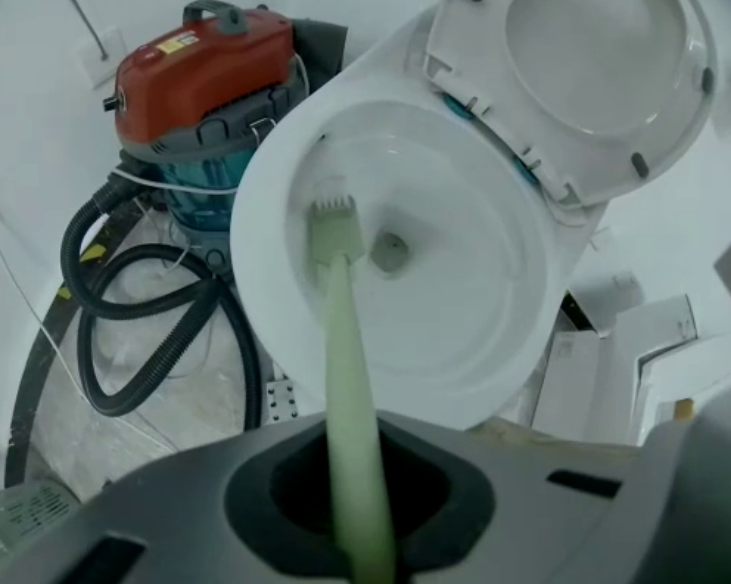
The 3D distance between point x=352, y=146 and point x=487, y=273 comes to 10.0 inches.
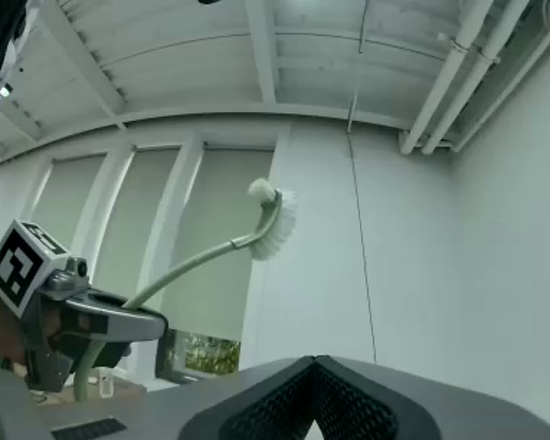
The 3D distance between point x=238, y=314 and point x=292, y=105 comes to 60.4 inches.
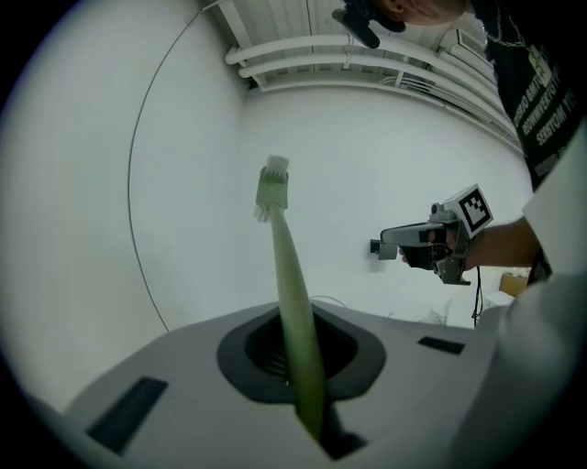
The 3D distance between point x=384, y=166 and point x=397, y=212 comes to 13.6 inches.
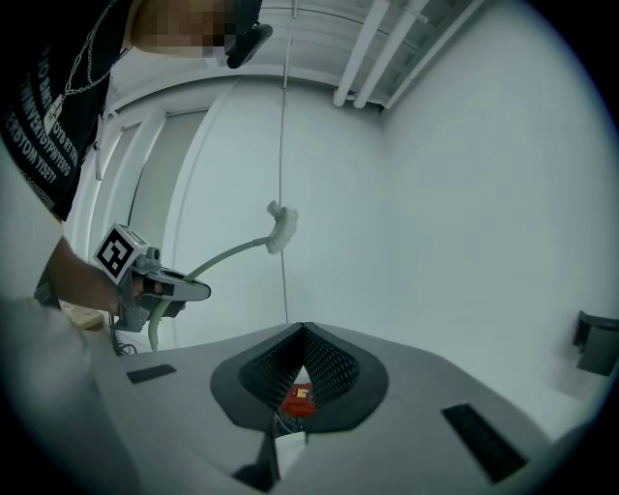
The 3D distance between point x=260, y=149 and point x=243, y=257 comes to 28.0 inches.
